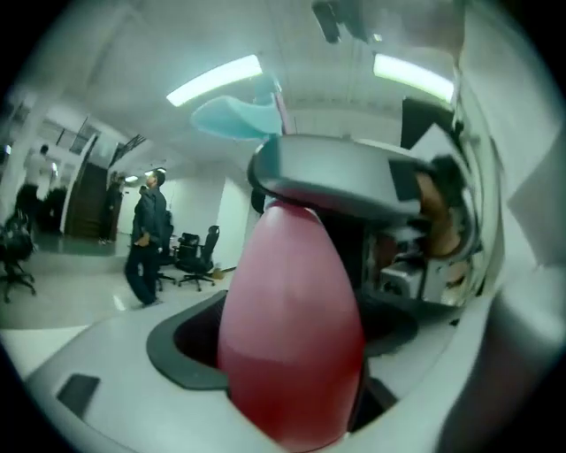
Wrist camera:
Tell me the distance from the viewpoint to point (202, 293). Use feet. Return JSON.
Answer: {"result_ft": 5.6}
